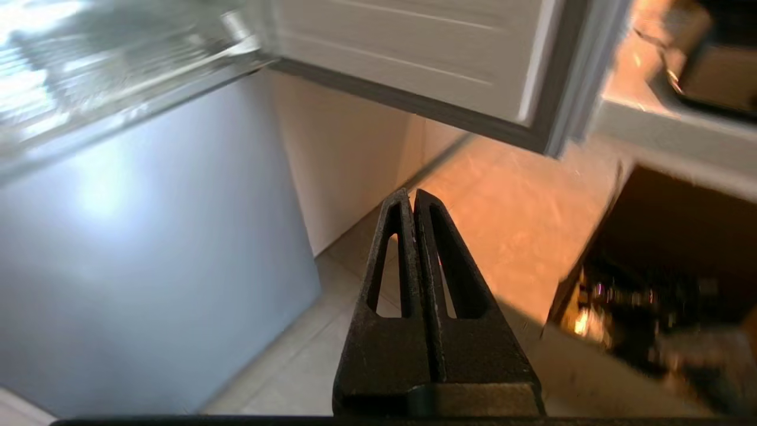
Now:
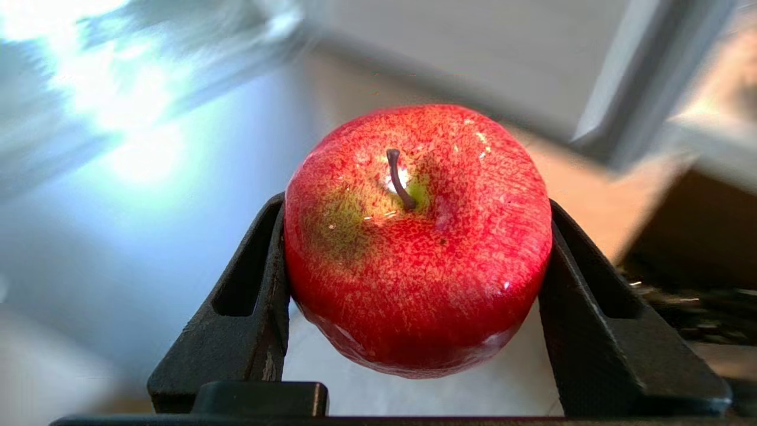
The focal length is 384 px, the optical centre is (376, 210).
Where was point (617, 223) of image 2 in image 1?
[573, 233]
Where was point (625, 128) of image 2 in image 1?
[549, 110]
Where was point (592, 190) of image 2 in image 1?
[547, 204]
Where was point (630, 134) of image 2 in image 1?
[554, 115]
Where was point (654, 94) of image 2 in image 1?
[568, 75]
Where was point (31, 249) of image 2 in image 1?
out of view
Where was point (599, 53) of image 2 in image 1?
[517, 43]
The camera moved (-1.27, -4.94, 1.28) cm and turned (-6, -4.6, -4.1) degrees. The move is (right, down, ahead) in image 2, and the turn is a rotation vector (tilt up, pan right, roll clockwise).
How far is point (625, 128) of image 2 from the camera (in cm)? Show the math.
Same point in image 1: (549, 110)
Lens distortion: small
With the camera's turn undone = (549, 110) rotated by (6, 4.6, 4.1) degrees = (603, 75)
Parallax in y = 75 - 128 = -53 px
Pixels from centre = 75 - 210 = -135 px
Depth = (focal length * move down - pixels from centre * move ahead) / parallax = (384 * (-4.94) - (-135) * 1.28) / (-53) = (-1896.96 - (-172.8)) / (-53) = -1724.16 / (-53) = 32.5 cm
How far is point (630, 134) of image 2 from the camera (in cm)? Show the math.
Same point in image 1: (554, 115)
Lens distortion: small
With the camera's turn undone = (554, 115) rotated by (6, 4.6, 4.1) degrees = (608, 81)
Parallax in y = 81 - 134 = -53 px
Pixels from centre = 81 - 210 = -129 px
Depth = (focal length * move down - pixels from centre * move ahead) / parallax = (384 * (-4.94) - (-129) * 1.28) / (-53) = (-1896.96 - (-165.12)) / (-53) = -1731.84 / (-53) = 32.7 cm
